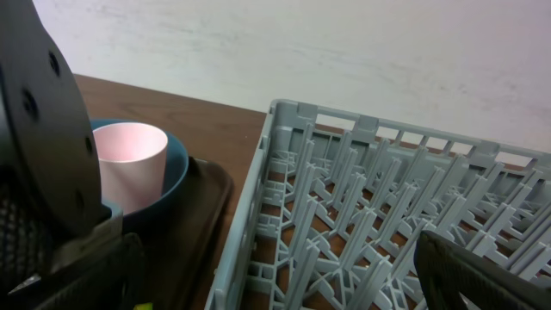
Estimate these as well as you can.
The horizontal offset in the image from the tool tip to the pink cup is 15.6 centimetres left.
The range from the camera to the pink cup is 30.3 centimetres.
